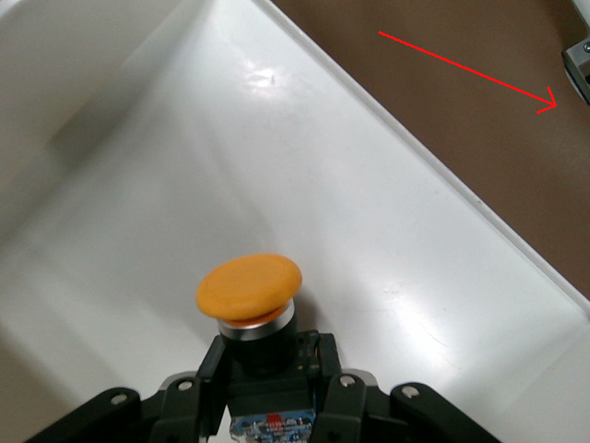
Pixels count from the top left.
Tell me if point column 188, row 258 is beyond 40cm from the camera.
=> no
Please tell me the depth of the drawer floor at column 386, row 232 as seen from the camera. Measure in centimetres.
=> 17.9
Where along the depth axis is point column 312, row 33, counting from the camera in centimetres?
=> 38.2
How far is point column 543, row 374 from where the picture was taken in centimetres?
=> 17.3
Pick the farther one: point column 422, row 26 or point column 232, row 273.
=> point column 422, row 26
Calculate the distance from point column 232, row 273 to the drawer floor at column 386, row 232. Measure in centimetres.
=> 8.2
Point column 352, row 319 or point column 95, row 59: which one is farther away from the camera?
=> point column 352, row 319
